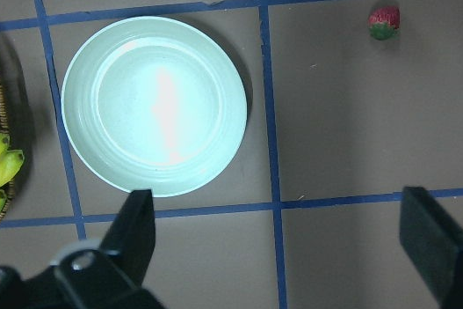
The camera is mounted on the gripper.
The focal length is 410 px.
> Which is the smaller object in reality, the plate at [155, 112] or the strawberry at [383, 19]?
the strawberry
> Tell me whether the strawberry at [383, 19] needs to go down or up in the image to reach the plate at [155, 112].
down
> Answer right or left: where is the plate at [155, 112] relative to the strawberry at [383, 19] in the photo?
left
